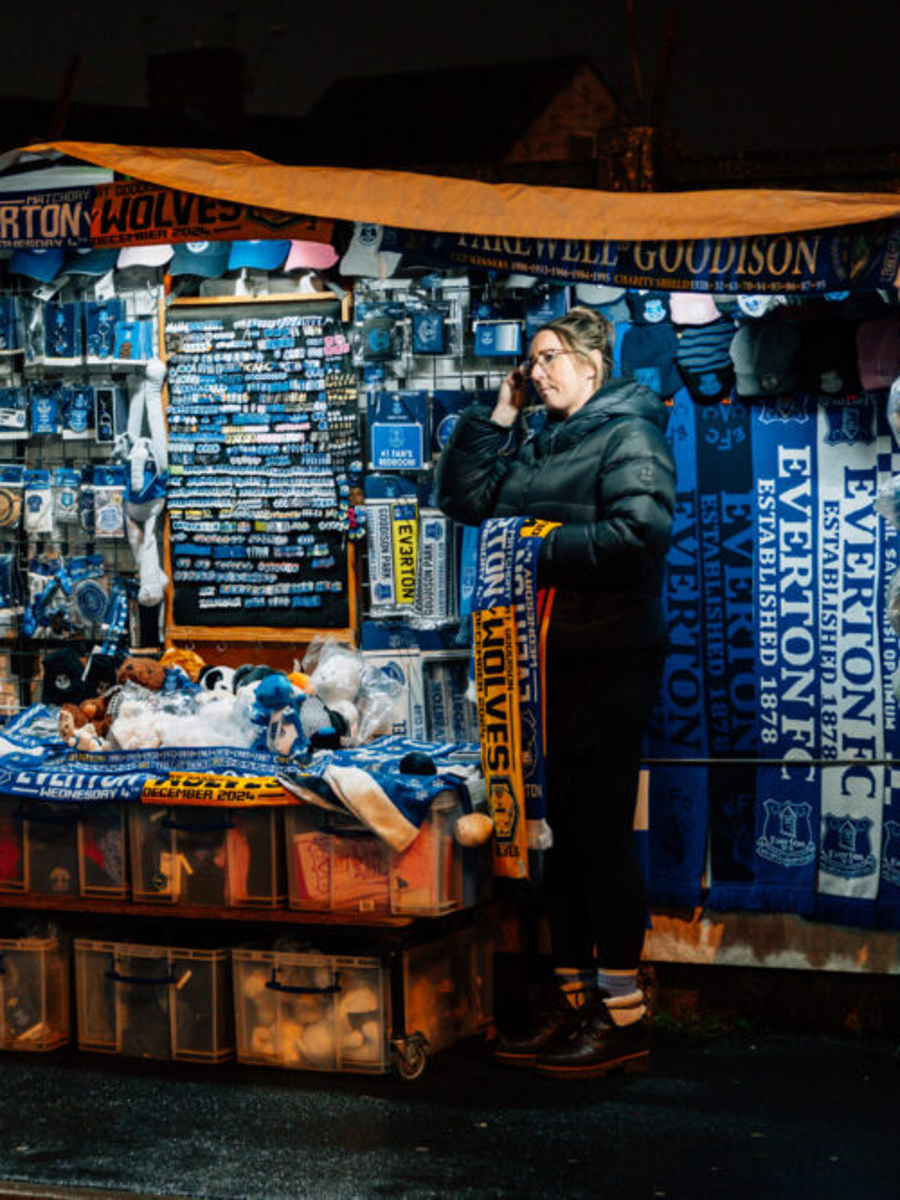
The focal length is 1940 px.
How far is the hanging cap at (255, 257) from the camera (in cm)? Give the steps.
Edges: (229, 255), (288, 255)
Actual size ≈ 25.7 cm
Apparent size = 288 - 229 = 59 px
Depth = focal length * actual size / apparent size = 1940 * 25.7 / 59 = 845.1 cm
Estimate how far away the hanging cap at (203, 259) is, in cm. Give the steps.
Edges: (171, 259), (229, 259)
Actual size ≈ 25.8 cm
Apparent size = 229 - 171 = 58 px
Depth = focal length * actual size / apparent size = 1940 * 25.8 / 58 = 863.0 cm
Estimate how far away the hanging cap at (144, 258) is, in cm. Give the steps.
Edges: (117, 259), (173, 254)
Actual size ≈ 25.4 cm
Apparent size = sqrt((173 - 117)^2 + (259 - 254)^2) = 56 px
Depth = focal length * actual size / apparent size = 1940 * 25.4 / 56 = 879.9 cm
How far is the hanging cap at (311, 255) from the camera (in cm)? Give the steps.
Edges: (287, 255), (339, 255)
Actual size ≈ 22.7 cm
Apparent size = 339 - 287 = 52 px
Depth = focal length * actual size / apparent size = 1940 * 22.7 / 52 = 846.9 cm
